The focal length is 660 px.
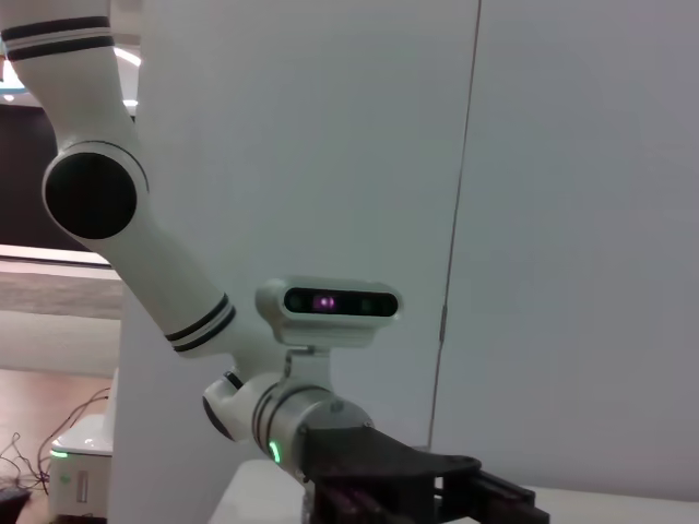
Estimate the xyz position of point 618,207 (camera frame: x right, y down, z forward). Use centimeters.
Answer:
(29.6, -6.4, 75.3)

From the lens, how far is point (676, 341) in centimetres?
77.0

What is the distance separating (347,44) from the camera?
732mm

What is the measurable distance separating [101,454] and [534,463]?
4.637 ft

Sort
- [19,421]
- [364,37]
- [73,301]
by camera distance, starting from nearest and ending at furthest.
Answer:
[364,37] → [19,421] → [73,301]

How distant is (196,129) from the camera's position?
74.7 centimetres

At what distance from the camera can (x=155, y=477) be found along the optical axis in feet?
2.609

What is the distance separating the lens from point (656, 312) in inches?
30.19

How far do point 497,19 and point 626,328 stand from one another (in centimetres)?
37.9

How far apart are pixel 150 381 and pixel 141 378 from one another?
0.011 metres

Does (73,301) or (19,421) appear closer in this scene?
(19,421)

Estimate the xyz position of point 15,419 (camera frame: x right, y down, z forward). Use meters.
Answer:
(-1.236, 0.565, 2.422)

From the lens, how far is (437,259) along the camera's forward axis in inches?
30.00

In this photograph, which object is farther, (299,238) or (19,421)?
(19,421)

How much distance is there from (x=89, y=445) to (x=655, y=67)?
1.706 m

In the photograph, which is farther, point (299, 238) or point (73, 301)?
point (73, 301)

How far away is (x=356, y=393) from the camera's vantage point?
30.79 inches

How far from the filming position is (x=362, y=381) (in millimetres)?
781

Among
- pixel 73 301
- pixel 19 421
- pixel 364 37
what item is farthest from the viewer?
pixel 73 301

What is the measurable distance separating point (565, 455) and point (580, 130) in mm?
379

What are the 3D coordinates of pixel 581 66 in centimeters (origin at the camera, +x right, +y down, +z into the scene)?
(24.7, -21.8, 73.5)

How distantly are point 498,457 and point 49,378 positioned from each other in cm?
261.7

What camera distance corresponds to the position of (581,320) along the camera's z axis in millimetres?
770
